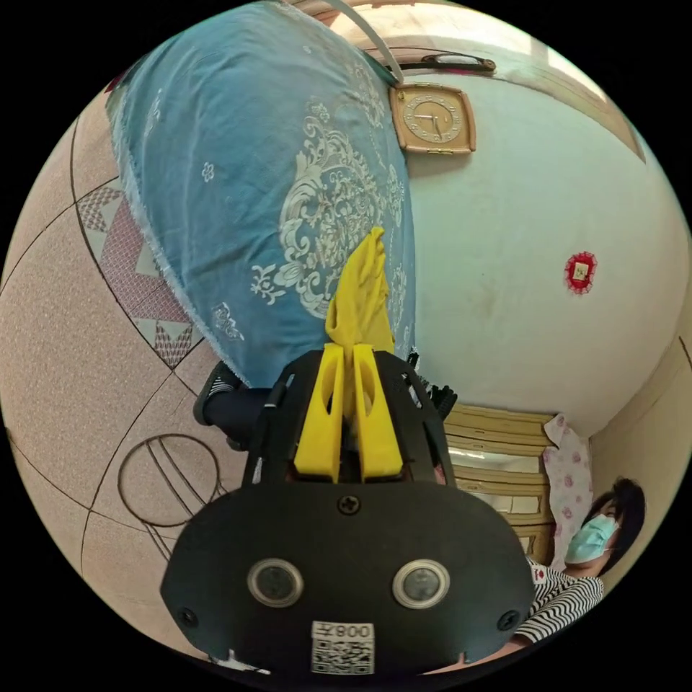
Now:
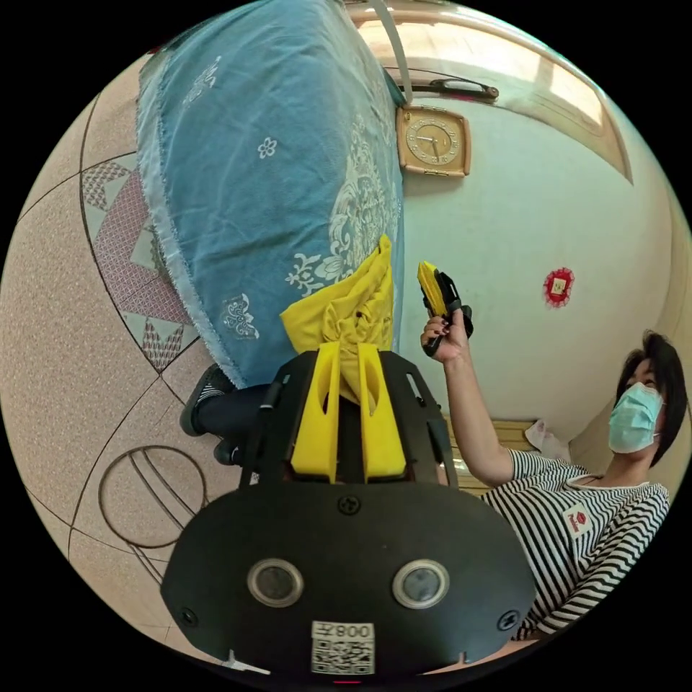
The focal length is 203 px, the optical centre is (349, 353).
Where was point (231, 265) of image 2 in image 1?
[208, 278]
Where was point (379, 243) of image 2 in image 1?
[371, 233]
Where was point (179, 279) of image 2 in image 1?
[176, 289]
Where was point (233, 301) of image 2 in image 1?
[218, 308]
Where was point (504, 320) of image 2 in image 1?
[524, 306]
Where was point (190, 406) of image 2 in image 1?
[202, 398]
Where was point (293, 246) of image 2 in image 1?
[248, 259]
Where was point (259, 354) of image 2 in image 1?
[248, 354]
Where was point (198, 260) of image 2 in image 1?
[185, 274]
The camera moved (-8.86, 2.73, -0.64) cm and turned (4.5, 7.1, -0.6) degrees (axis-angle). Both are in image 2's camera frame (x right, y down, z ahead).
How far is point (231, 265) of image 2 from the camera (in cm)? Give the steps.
Match in image 1: (208, 278)
Lens distortion: too large to triangulate
Depth by eye ≈ 26.3 cm
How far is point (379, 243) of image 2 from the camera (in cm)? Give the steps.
Match in image 1: (371, 233)
Lens distortion: too large to triangulate
Depth by eye ≈ 48.5 cm
